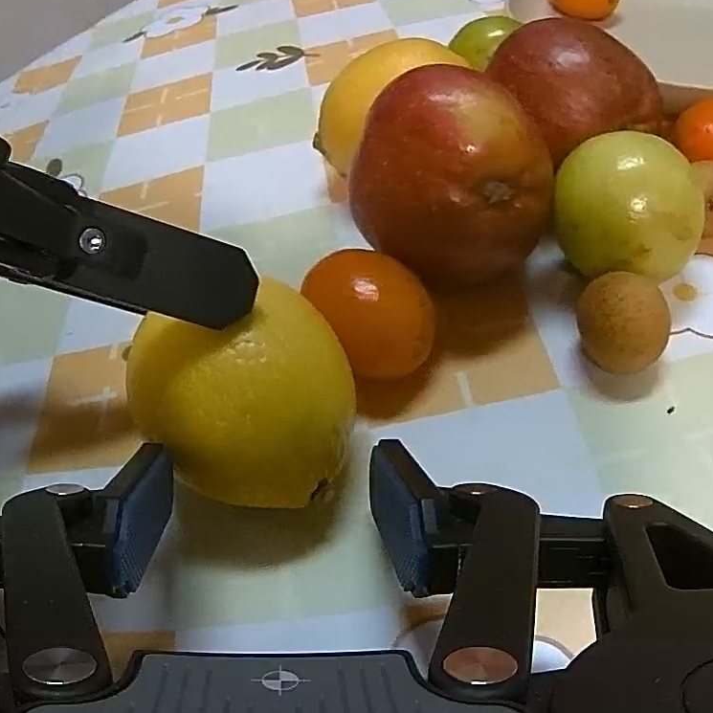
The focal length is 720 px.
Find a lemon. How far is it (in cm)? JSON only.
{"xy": [254, 404], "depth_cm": 15.4}
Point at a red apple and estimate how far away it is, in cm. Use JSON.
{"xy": [450, 184], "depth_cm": 18.2}
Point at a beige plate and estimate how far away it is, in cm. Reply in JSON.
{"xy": [700, 11], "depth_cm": 31.4}
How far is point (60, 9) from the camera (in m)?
1.23
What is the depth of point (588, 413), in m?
0.18
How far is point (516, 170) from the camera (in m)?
0.18
